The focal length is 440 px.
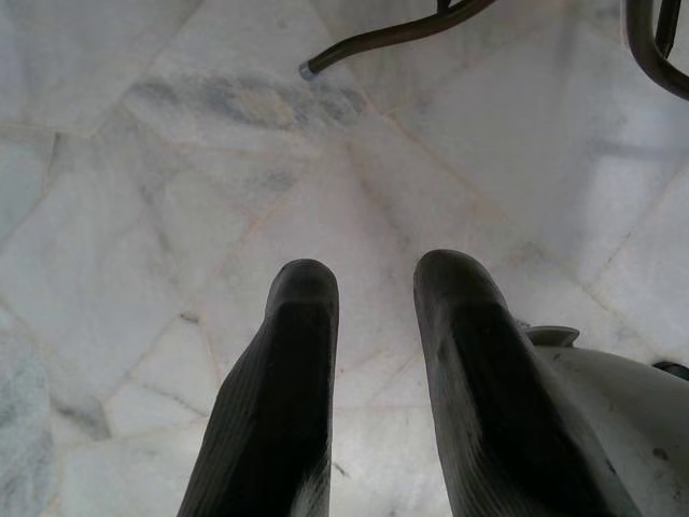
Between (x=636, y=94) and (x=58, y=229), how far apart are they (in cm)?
90.9

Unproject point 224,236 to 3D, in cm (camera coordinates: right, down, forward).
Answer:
(-19.0, -3.4, 67.9)

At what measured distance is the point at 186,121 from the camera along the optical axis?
0.700 metres

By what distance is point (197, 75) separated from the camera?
2.306ft

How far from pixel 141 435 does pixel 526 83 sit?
2.583 ft

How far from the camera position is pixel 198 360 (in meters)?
0.676

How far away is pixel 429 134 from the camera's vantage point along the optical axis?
0.643m

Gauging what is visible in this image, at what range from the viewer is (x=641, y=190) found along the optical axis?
60.4cm

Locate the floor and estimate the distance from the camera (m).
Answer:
(163, 162), 0.702 m

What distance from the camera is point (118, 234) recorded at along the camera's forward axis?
27.86 inches

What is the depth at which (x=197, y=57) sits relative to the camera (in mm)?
705

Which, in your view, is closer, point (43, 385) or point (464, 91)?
point (464, 91)

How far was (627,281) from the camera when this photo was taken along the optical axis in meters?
0.600

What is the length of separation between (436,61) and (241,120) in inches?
12.12

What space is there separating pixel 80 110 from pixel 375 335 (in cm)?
61.9

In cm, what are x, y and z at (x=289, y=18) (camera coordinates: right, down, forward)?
(-9.1, -37.4, 68.3)

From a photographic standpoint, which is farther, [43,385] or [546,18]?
[43,385]
